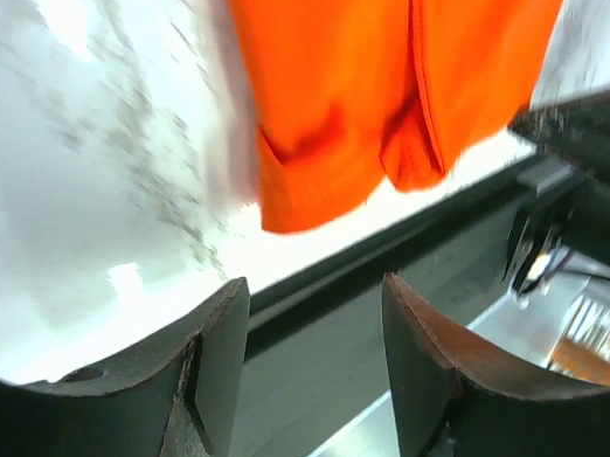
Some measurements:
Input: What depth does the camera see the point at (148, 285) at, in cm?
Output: Roughly 14.7 cm
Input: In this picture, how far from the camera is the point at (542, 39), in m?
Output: Roughly 0.215 m
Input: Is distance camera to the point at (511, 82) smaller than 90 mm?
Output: No
